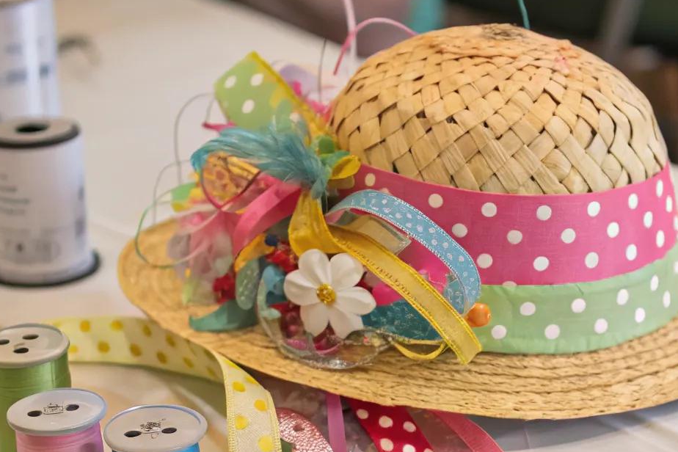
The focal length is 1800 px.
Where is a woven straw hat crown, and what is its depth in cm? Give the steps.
Location: (500, 114)
Edges: (338, 97), (660, 135)
Size in the image = sqrt((660 - 338)^2 + (135 - 97)^2) = 324 px
Actual size: about 17.7 cm
Distance = focal length * actual size / size in the image = 1800 * 17.7 / 324 = 98.3 cm
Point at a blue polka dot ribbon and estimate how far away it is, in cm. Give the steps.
Location: (425, 238)
Edges: (364, 190), (480, 290)
Size in the image = sqrt((480 - 364)^2 + (290 - 190)^2) = 153 px
Actual size: about 8.0 cm
Distance = focal length * actual size / size in the image = 1800 * 8.0 / 153 = 94.1 cm
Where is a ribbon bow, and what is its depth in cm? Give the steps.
Location: (352, 233)
Edges: (217, 93), (478, 348)
Size in the image = sqrt((478 - 217)^2 + (348 - 93)^2) = 365 px
Actual size: about 19.9 cm
Distance = focal length * actual size / size in the image = 1800 * 19.9 / 365 = 98.1 cm
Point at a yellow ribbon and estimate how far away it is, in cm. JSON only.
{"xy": [241, 408], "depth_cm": 90.8}
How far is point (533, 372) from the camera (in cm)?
97.6
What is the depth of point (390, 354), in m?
0.992
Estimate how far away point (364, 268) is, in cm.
96.7
